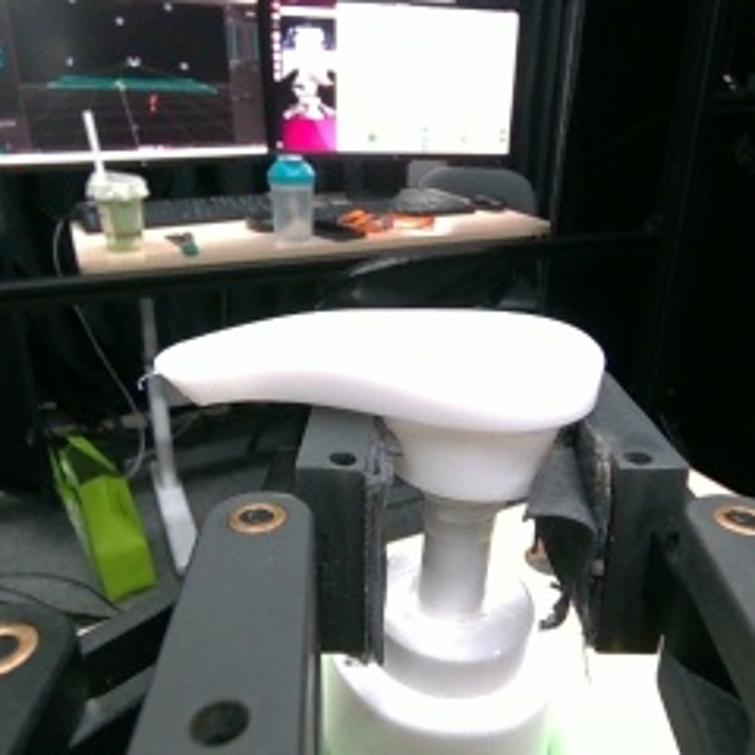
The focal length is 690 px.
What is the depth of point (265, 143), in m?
1.616
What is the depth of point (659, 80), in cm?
137.5
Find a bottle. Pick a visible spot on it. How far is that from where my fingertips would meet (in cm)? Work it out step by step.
Where the fingertips would meet: at (460, 423), depth ≈ 11.4 cm
Bottle: at (287, 174), depth ≈ 127.9 cm
Ahead = object depth - fingertip depth = 127.9 - 11.4 = 116.5 cm
Right of the fingertips ≈ -22.4 cm
Down from the fingertips ≈ -38.9 cm
Distance = √(ahead² + right² + down²) = √(116.5² + (-22.4)² + (-38.9)²) = 124.8 cm
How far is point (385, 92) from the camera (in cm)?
161.6
